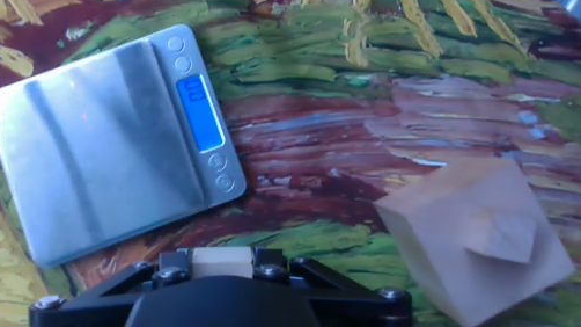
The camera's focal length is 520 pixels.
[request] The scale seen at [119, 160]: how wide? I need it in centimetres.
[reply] 12.5
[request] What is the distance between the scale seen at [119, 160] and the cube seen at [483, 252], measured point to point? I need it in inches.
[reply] 7.3
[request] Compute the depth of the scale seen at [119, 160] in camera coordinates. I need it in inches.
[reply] 11.6
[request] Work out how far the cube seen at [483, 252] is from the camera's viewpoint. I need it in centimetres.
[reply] 22.5
